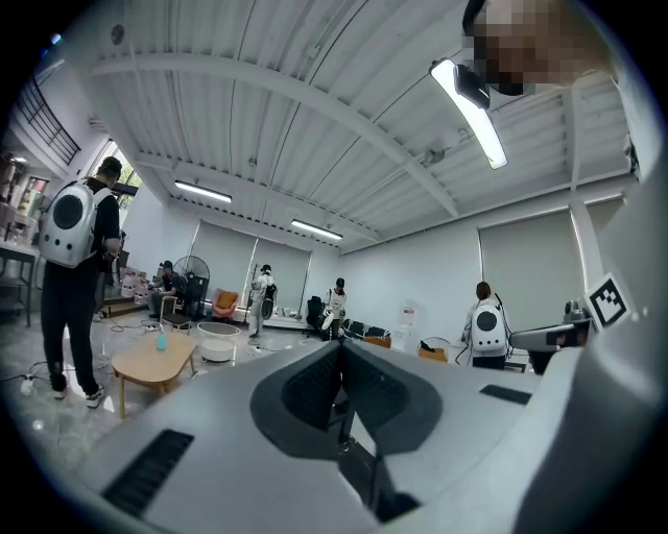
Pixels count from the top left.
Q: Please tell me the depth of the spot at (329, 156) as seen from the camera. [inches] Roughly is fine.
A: 71 in
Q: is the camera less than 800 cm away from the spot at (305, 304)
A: yes
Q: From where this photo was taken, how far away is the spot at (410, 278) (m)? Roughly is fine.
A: 2.98 m
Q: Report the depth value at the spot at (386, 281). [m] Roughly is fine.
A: 3.49 m
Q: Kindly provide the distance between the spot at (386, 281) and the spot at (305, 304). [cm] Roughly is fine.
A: 247 cm
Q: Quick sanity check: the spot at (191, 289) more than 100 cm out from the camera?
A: yes
